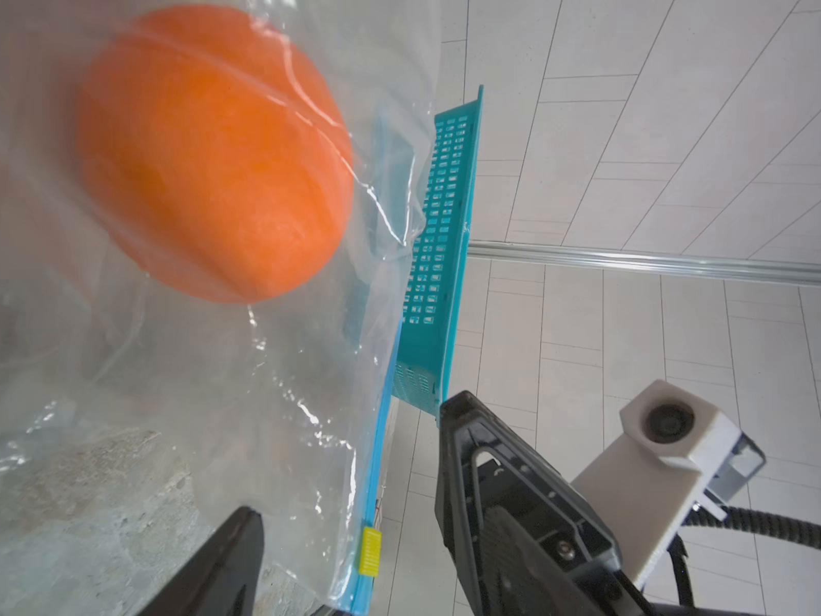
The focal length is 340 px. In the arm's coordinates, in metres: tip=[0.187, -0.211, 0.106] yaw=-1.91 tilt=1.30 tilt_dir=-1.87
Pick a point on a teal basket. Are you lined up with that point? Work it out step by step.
Teal basket: at (433, 293)
Going straight down, the gripper lands at: (101, 446)
Gap right in the image ≈ 0.243 m
Gap up in the image ≈ -0.025 m (measured in the arm's xy plane; from this camera angle, the point appears above the landing spot)
Image right, in the arm's axes = (cos(yaw), sin(yaw)) = (cos(-1.91), sin(-1.91)) = (-0.333, -0.943)
Image up, in the arm's axes = (-sin(yaw), cos(yaw)) = (0.943, -0.333)
Move = gap right * image right + gap up * image up = 0.243 * (-0.333, -0.943) + (-0.025) * (0.943, -0.333) = (-0.104, -0.221) m
Goal = tip + move = (0.187, -0.211) + (-0.104, -0.221) = (0.083, -0.432) m
Distance to move = sqrt((-0.104)^2 + (-0.221)^2) = 0.244 m
Lined up (within 0.02 m)? 0.244 >= 0.02, so no
